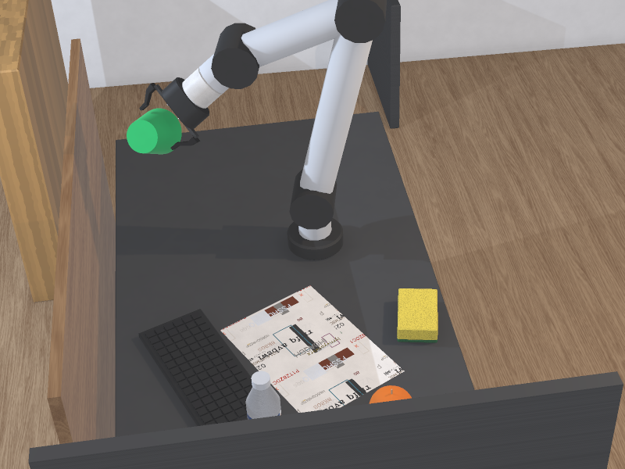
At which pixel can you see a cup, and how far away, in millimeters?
(155, 132), 2108 millimeters

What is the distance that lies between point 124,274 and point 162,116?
33.8cm

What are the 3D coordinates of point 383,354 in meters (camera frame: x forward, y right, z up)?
(2.041, 0.132, -0.221)

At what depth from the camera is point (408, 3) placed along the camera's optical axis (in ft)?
13.302

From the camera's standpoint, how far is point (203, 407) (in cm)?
193.3

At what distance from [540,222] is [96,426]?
184.2 centimetres

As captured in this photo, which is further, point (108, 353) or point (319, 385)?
point (108, 353)

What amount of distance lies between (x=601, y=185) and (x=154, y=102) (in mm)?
1622

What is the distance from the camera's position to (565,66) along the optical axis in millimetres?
4130

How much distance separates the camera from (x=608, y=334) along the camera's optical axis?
3023mm

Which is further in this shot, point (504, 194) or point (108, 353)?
point (504, 194)

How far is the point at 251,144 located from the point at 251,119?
4.444 feet

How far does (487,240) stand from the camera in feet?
11.011

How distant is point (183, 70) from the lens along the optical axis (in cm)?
413.7

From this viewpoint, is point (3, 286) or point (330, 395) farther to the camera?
point (3, 286)

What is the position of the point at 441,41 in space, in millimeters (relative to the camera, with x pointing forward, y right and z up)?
(4167, 484, 725)

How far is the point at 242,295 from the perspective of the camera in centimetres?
218.4

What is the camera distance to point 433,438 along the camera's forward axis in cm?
124.7
